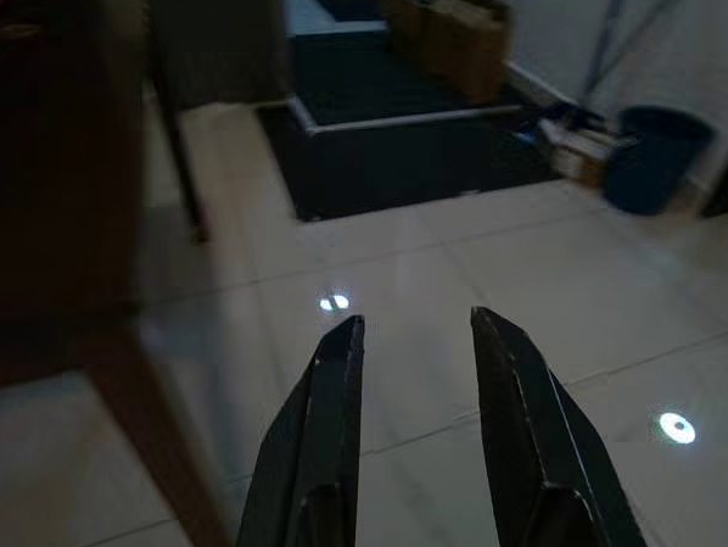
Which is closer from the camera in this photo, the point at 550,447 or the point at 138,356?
the point at 550,447

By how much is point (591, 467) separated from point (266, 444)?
0.048m

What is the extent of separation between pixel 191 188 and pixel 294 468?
4.204 feet

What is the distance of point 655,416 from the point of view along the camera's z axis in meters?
0.987

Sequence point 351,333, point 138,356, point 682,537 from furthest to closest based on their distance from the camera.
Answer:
point 682,537
point 138,356
point 351,333

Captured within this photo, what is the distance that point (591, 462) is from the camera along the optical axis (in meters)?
0.070

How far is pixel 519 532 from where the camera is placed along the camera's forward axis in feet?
0.243

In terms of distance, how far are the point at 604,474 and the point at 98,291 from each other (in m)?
0.337

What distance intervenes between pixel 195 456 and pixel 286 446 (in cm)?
42.9

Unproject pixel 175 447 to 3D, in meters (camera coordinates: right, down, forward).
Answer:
(-0.158, 0.147, 0.425)

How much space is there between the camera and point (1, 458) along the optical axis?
91.3cm

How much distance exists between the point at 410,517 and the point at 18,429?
2.432 ft

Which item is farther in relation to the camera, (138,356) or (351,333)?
(138,356)

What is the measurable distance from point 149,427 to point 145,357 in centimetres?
7.3

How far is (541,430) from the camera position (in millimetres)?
73

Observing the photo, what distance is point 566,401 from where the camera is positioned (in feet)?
0.263

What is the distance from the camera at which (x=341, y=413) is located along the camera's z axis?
0.078 metres

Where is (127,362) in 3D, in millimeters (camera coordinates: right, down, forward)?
(-165, 62, 353)

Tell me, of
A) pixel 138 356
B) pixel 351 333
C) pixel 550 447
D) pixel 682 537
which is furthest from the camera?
pixel 682 537

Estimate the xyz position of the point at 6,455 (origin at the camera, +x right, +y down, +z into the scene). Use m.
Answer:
(-0.642, 0.327, 0.918)

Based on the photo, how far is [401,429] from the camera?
0.961m

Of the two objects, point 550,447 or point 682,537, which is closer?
point 550,447

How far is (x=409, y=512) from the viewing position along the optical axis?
855 millimetres
